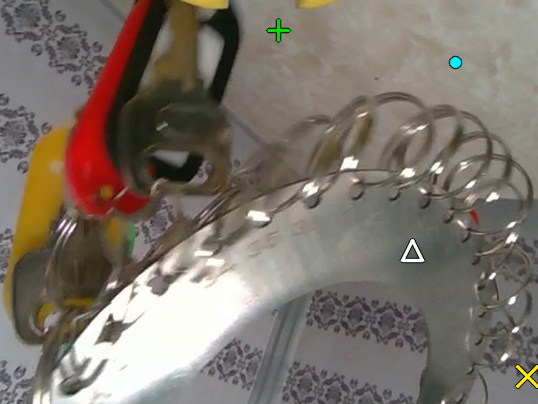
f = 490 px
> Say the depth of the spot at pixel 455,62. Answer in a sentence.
The spot at pixel 455,62 is at a depth of 510 millimeters.
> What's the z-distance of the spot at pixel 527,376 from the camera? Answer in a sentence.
The camera sees the spot at pixel 527,376 at a depth of 668 millimeters.
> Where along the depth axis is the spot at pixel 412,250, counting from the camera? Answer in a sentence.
The distance from the camera to the spot at pixel 412,250 comes out to 123 millimeters.
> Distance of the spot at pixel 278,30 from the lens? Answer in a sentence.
The distance between the lens and the spot at pixel 278,30 is 556 millimeters.
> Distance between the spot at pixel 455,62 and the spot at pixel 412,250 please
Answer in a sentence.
The estimated distance from the spot at pixel 412,250 to the spot at pixel 455,62 is 449 millimeters.
